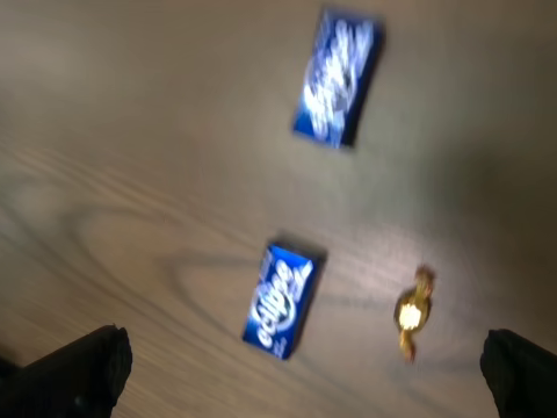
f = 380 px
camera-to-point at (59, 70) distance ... 355 millimeters
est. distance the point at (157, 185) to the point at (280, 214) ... 111 millimeters
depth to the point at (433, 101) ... 233 millimeters
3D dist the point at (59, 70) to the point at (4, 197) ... 141 millimeters
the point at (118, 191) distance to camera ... 338 millimeters
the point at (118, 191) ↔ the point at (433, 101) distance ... 262 millimeters
